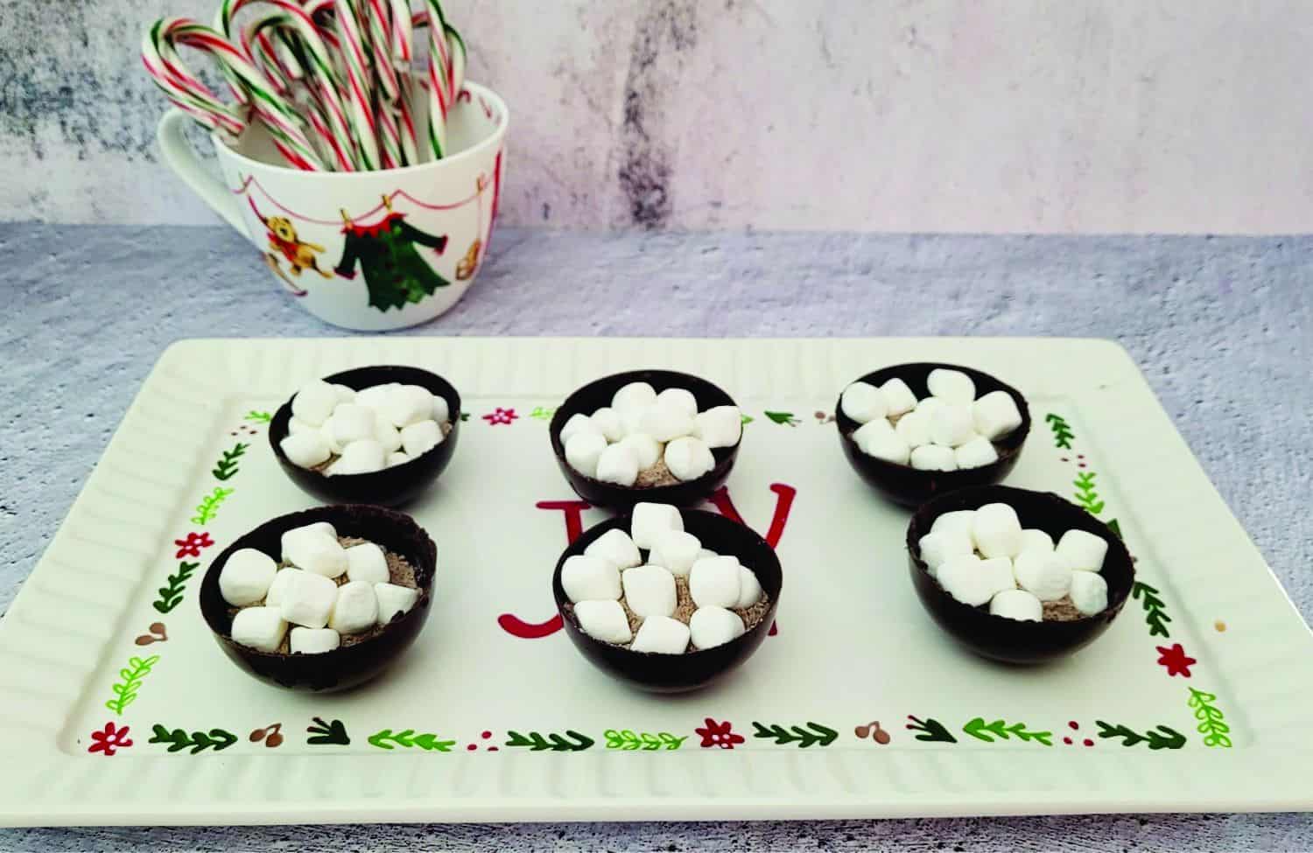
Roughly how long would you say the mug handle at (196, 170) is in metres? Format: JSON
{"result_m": 0.056}
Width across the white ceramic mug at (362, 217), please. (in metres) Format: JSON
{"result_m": 0.123}
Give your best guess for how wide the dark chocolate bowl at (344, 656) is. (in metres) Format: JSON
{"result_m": 0.067}
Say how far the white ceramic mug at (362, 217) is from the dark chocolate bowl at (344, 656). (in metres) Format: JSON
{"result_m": 0.209}
